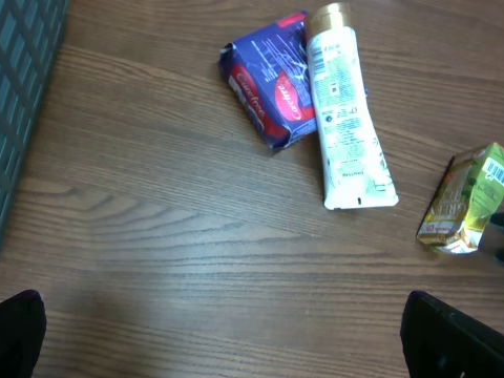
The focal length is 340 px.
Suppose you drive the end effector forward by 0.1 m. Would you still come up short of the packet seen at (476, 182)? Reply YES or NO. YES
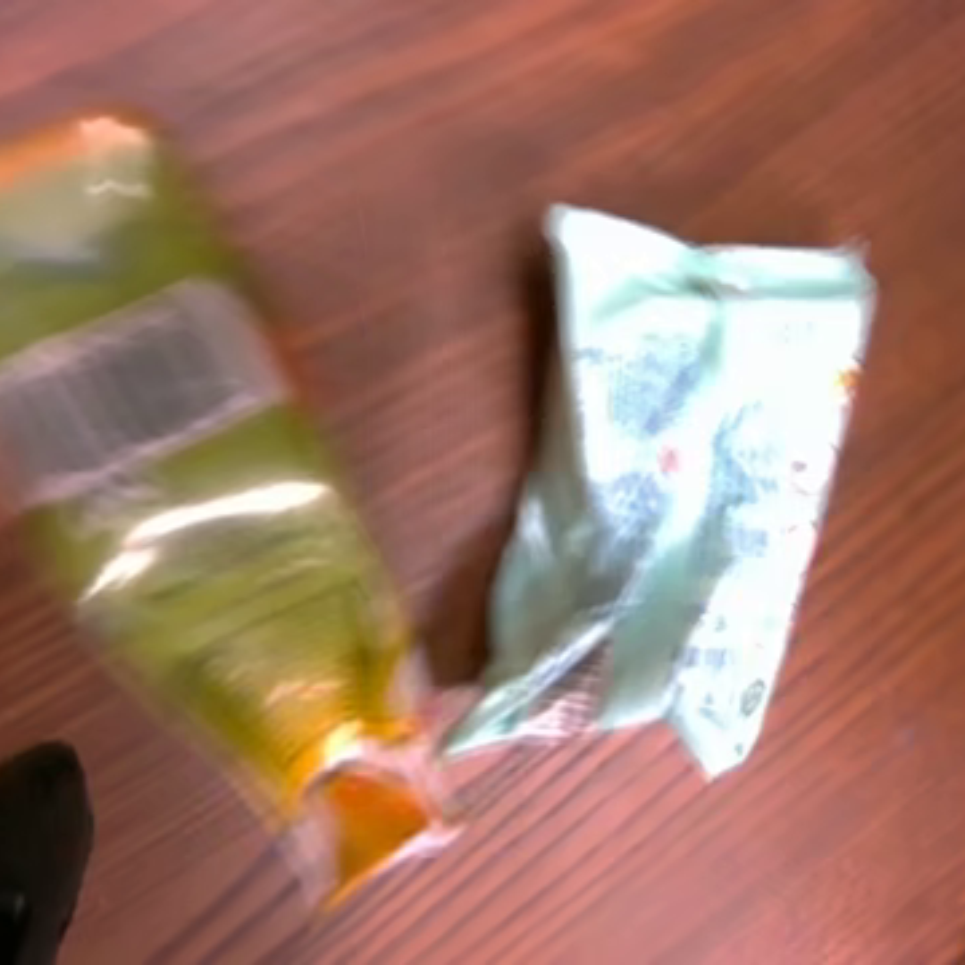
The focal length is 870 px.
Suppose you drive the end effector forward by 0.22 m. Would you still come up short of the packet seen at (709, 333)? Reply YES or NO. NO
